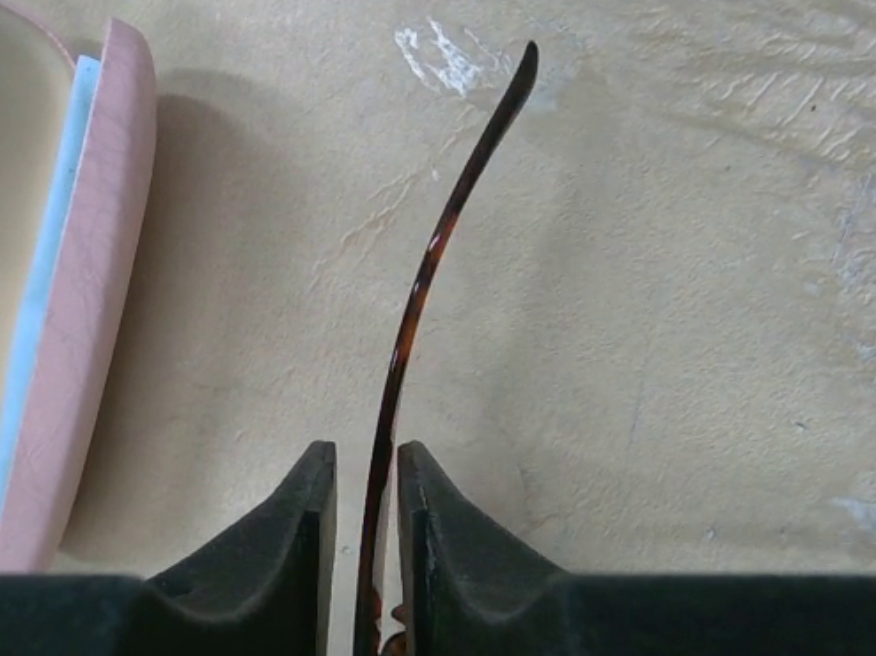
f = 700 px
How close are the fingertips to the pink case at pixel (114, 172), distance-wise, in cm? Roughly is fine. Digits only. 8
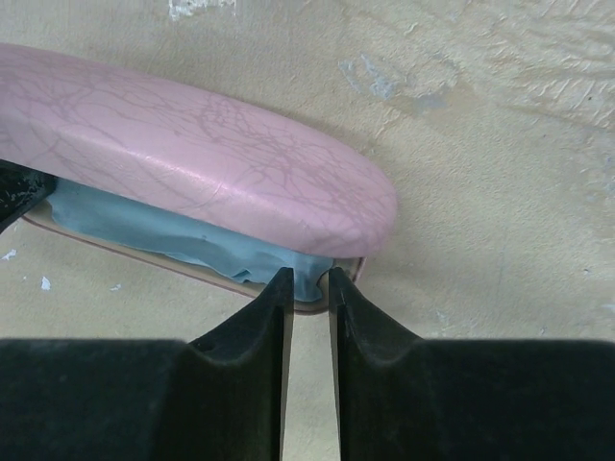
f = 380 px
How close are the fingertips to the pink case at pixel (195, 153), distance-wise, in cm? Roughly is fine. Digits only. 7
